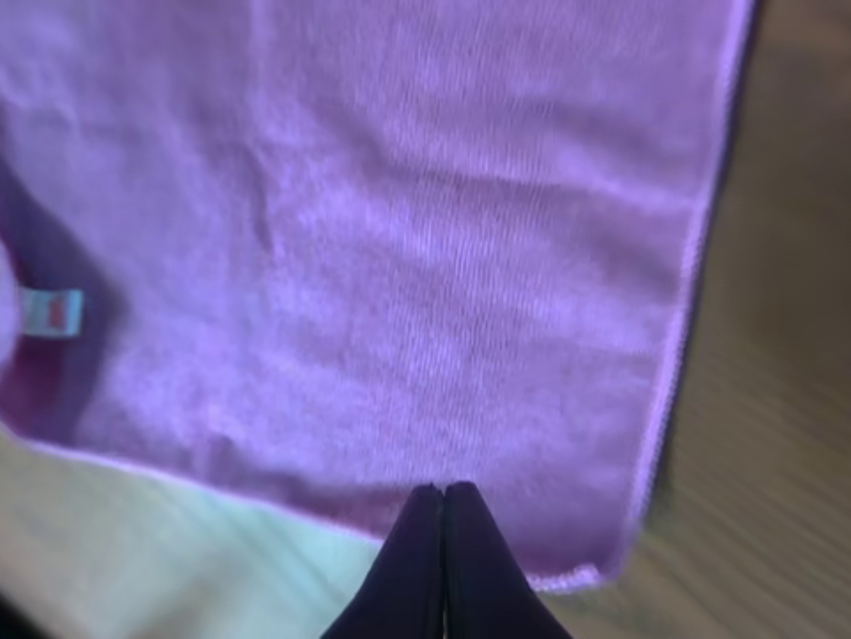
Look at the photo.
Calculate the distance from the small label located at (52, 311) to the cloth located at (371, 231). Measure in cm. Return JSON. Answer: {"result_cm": 15.5}
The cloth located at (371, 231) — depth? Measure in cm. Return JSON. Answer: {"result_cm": 21.2}
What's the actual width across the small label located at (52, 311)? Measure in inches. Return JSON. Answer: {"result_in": 0.8}
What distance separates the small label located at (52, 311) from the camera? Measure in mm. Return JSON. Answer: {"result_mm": 254}
